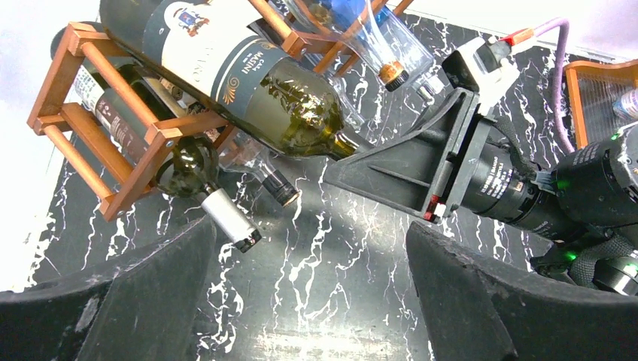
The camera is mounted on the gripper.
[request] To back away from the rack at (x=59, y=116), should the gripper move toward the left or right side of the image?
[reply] right
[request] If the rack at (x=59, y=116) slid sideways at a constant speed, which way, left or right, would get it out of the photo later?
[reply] right
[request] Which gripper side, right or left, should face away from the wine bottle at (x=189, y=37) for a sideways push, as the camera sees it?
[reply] right
